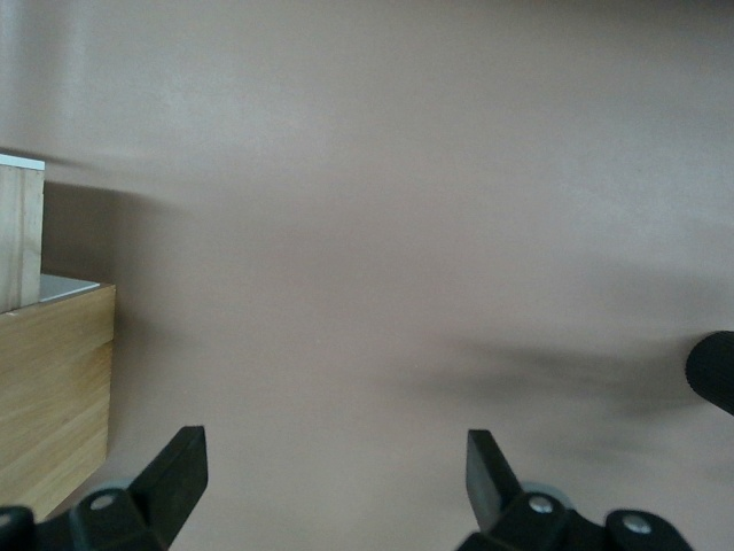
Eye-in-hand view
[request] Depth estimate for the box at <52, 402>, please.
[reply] 19.3 in.
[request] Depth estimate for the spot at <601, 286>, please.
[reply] 21.5 in.
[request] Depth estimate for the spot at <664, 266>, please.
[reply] 21.3 in.
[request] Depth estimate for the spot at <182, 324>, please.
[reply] 22.8 in.
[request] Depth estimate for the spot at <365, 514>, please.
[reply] 24.1 in.
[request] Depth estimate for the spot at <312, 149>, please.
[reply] 21.1 in.
